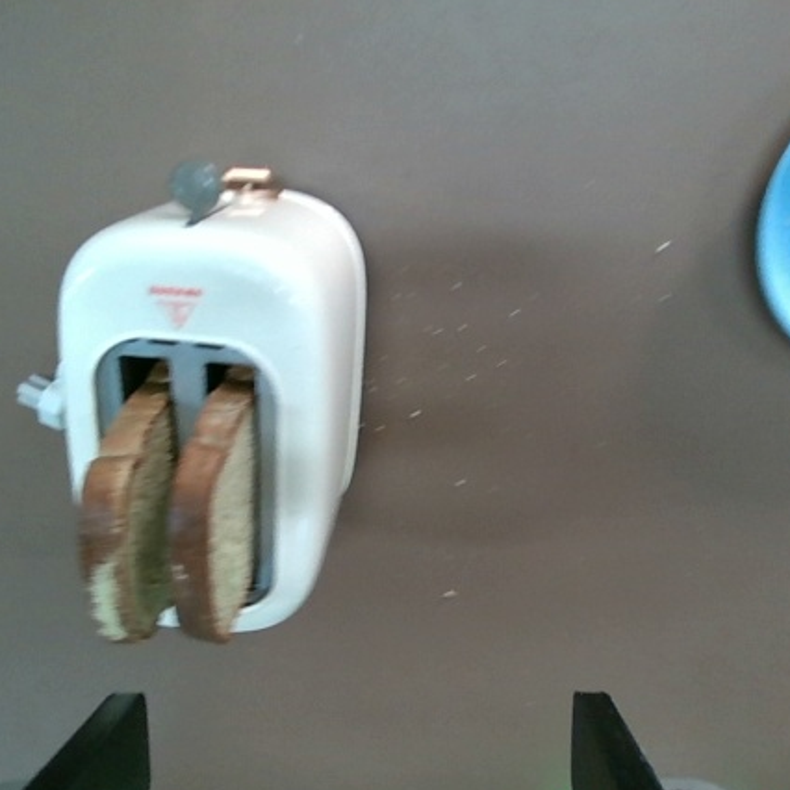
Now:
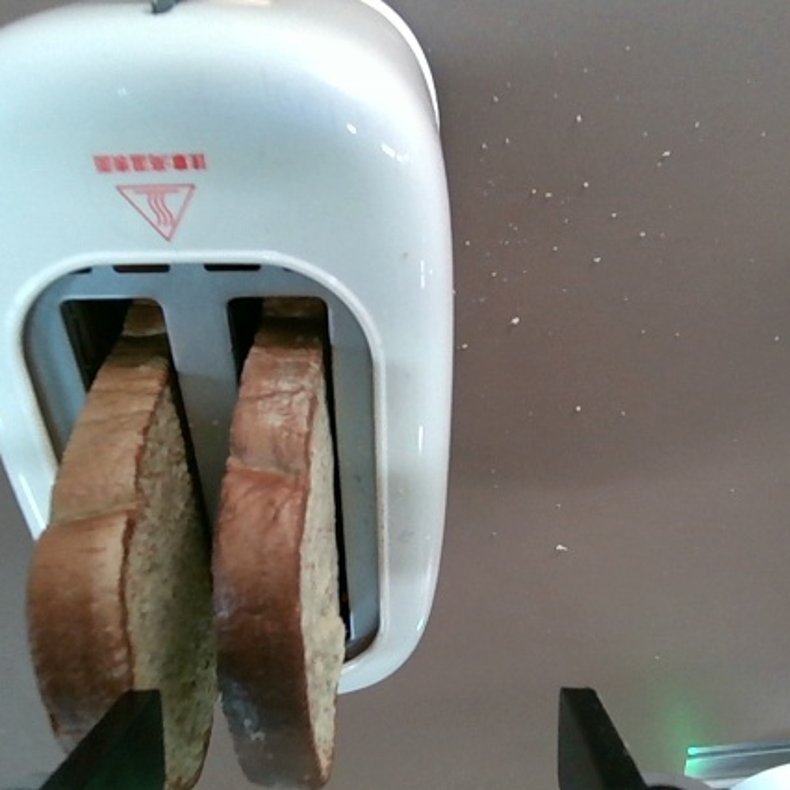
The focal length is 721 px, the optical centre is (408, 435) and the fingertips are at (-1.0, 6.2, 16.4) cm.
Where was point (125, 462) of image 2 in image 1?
[138, 435]
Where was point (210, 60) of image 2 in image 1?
[210, 247]
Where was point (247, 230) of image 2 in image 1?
[219, 328]
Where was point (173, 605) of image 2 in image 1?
[152, 526]
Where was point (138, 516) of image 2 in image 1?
[141, 462]
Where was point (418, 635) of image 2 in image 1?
[306, 590]
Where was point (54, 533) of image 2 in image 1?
[98, 460]
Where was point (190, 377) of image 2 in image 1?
[180, 405]
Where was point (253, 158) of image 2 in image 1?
[225, 293]
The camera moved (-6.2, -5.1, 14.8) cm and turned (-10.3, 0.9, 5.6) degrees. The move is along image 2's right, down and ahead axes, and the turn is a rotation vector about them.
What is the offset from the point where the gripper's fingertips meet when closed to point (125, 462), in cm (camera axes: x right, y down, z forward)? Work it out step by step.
Match in image 1: (138, 435)
Lens distortion: small
With the camera's turn undone = (138, 435) rotated by (10.3, -0.9, -5.6) degrees = (116, 331)
Shift in y = 331 - 462 = -131 px
Pixels from centre = 331 - 435 = -104 px
Depth = (focal length · move down - pixels from centre · move ahead) / shift = (721 · (-5.1) - (-104) · 14.8) / (-131) = (-3677.1 - (-1539.2)) / (-131) = -2137.9 / (-131) = 16.3 cm
Right of the camera = (x - centre x) · depth / focal length = (125 - 408) · 16.3 / 721 = -6.4 cm
Down from the camera = (y - centre y) · depth / focal length = (462 - 435) · 16.3 / 721 = 0.6 cm
Offset = (right, down, depth) - fingertips = (-6.4, 0.6, 16.3) - (-1.0, 6.2, 16.4) = (-5.4, -5.6, -0.1) cm
Between the fingers? no
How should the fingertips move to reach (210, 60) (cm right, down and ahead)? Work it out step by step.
Match in image 1: (210, 247)
Lens distortion: small
With the camera's turn undone = (210, 247) rotated by (10.3, -0.9, -5.6) degrees = (159, 122)
Shift in y = 122 - 60 = 62 px
Pixels from centre = 122 - 435 = -313 px
Depth = (focal length · move down - pixels from centre · move ahead) / shift = (721 · (-5.1) - (-313) · 14.8) / 62 = (-3677.1 - (-4632.4)) / 62 = 955.3 / 62 = 15.4 cm
Right of the camera ≈ -4.3 cm
Down from the camera ≈ -8.2 cm
Offset = (right, down, depth) - fingertips = (-4.3, -8.2, 15.4) - (-1.0, 6.2, 16.4) = (-3.3, -14.4, -1.0) cm
Between the fingers? no
